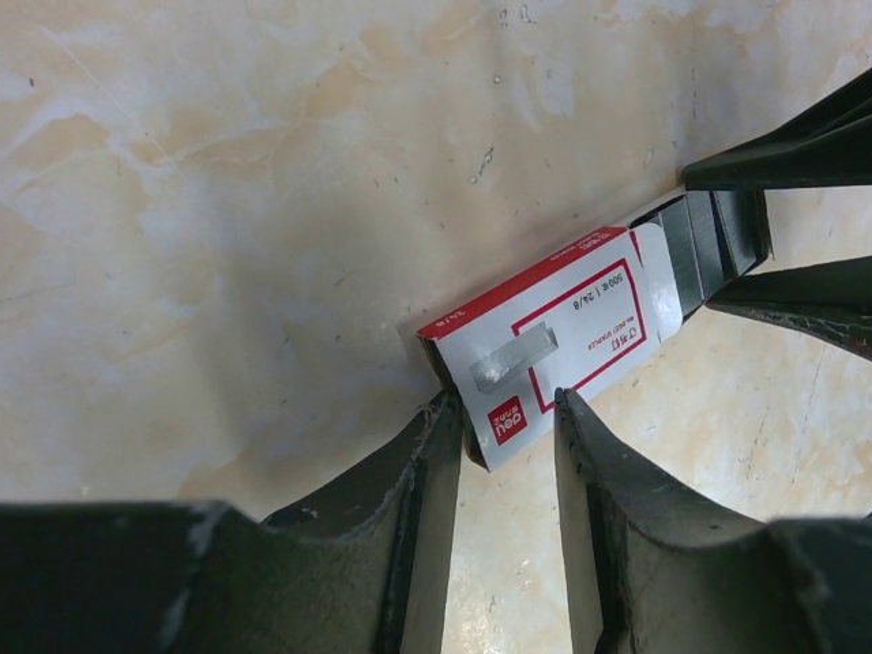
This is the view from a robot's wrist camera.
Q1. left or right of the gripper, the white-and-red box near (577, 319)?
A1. right

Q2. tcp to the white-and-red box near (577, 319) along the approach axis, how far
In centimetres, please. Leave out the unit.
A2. 2.2

